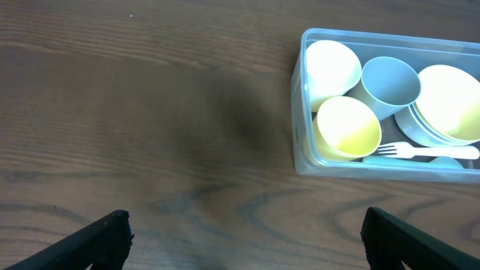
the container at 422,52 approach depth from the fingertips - 29 cm
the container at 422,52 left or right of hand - Right
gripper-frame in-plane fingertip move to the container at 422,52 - 25 cm to the right and 3 cm up
